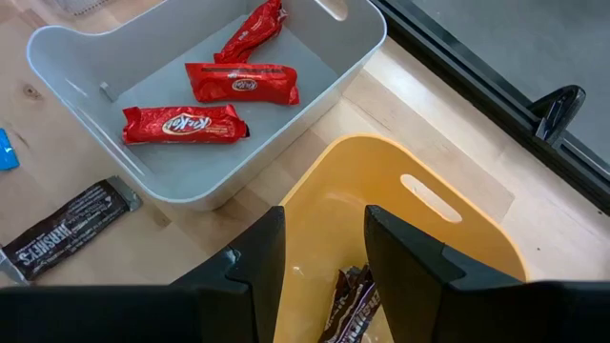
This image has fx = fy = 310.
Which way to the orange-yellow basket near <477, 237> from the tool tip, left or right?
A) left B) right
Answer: B)
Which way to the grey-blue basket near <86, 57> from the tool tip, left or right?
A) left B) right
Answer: A)
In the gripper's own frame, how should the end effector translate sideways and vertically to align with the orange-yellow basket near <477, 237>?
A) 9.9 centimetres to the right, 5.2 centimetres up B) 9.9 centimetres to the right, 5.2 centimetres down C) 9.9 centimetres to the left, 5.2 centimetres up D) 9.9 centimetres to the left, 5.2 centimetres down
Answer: B)
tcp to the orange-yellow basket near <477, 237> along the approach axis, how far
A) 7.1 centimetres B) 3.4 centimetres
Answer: A)
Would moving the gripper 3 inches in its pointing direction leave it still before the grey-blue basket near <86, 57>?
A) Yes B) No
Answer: A)
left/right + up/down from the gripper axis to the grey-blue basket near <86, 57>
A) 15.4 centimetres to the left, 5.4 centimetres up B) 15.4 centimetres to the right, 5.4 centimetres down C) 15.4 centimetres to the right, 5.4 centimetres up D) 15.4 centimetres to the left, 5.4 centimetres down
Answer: A)
